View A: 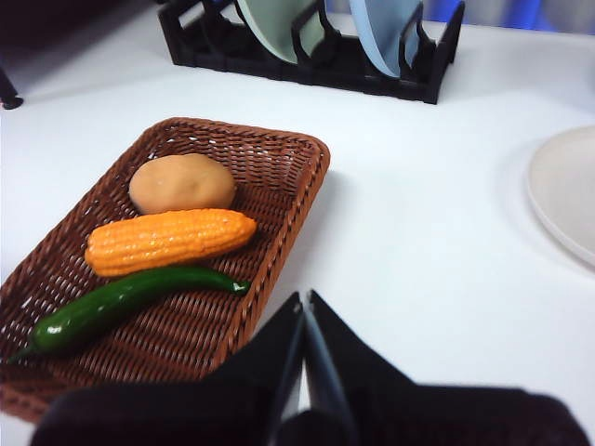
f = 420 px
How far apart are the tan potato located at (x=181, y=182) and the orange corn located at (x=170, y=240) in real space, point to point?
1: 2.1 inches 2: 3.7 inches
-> 1
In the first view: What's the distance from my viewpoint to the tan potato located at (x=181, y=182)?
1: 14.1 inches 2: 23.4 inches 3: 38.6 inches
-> 1
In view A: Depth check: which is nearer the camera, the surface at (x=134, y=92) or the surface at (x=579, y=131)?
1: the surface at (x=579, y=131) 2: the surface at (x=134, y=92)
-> 1
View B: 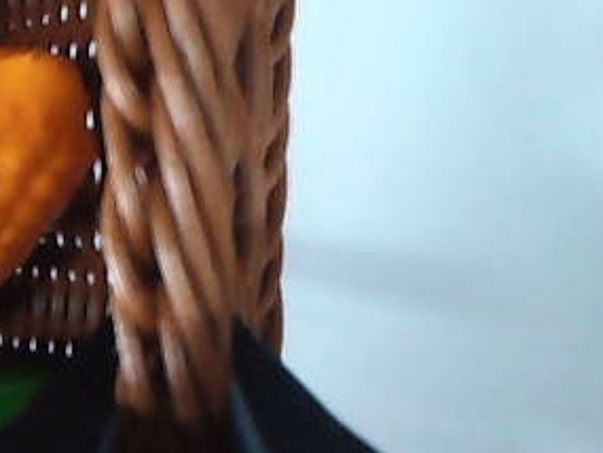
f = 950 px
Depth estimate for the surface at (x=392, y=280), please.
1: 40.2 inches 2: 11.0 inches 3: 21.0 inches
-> 2
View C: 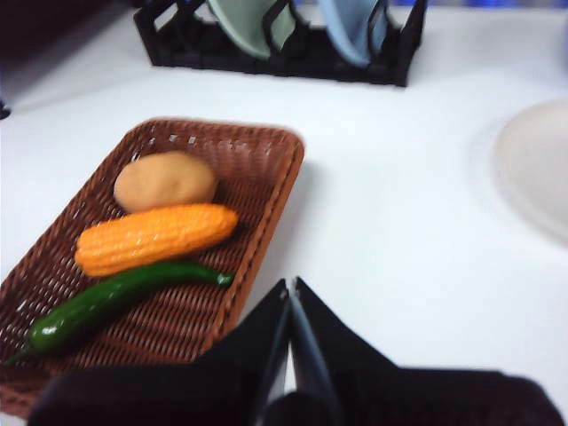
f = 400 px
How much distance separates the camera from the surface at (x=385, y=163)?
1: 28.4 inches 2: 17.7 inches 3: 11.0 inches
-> 2
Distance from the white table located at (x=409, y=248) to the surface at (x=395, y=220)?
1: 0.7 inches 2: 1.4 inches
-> 2
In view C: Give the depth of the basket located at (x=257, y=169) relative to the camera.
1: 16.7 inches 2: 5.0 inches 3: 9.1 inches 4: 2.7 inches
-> 1
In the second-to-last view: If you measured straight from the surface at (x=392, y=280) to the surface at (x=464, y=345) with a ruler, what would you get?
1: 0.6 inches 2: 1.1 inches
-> 2
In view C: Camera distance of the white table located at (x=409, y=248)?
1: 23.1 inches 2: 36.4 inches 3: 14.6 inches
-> 3
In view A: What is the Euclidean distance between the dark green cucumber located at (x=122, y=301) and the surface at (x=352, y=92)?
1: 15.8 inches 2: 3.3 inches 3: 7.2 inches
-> 1
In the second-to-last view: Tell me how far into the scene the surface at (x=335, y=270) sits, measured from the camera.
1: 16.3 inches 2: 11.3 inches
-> 2
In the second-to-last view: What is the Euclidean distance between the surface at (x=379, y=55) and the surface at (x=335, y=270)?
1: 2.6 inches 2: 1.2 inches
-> 1
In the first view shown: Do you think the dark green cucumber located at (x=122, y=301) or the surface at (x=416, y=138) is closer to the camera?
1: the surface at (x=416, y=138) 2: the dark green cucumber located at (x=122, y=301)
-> 2
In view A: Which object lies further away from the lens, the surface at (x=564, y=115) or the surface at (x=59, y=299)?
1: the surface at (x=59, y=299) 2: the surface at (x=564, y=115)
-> 2
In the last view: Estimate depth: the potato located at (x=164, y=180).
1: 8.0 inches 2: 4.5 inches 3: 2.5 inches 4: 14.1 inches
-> 4
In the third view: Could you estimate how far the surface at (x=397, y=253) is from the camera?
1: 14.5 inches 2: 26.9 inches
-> 1
